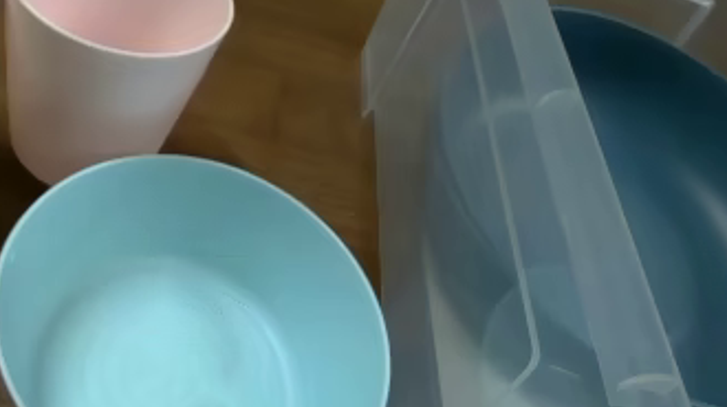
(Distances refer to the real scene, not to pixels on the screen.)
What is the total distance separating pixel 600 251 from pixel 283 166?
0.616 feet

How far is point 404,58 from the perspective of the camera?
0.343 meters

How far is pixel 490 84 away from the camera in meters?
0.232

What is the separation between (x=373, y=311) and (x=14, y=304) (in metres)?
0.108

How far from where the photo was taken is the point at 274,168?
32.4 centimetres

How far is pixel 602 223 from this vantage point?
0.561 ft

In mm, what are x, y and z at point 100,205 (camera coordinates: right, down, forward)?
(-86, 1, 224)

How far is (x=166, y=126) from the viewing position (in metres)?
0.248

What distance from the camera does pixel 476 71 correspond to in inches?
9.75

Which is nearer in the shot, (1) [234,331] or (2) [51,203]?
(2) [51,203]

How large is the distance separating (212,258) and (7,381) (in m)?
0.107

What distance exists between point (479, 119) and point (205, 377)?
0.125 metres

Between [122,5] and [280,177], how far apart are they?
0.339ft

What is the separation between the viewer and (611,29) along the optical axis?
36.7cm

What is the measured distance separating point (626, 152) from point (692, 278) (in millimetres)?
68

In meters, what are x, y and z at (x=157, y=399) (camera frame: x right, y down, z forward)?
(-0.067, 0.064, 0.227)

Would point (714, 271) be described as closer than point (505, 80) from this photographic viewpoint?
No

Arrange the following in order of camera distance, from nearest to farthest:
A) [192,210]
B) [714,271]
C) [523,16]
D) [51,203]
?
[51,203] → [523,16] → [192,210] → [714,271]

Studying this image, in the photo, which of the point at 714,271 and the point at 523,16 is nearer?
the point at 523,16

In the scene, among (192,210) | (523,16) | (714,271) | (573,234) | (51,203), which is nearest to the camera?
(573,234)

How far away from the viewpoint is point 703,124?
1.264 feet

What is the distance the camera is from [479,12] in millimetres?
252

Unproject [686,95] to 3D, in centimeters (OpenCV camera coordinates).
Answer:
(15.9, -5.4, 38.4)
